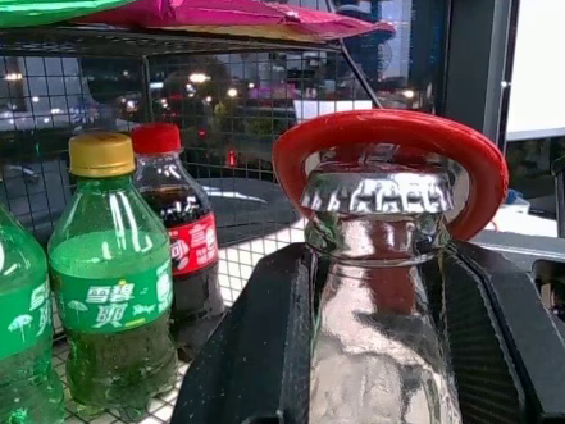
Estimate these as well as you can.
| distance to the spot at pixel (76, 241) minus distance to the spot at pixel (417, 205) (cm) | 18.0 |
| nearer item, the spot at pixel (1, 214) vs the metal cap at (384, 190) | metal cap at (384, 190) |
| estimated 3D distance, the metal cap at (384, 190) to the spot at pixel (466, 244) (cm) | 2.3 |
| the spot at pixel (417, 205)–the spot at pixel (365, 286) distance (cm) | 1.9 |
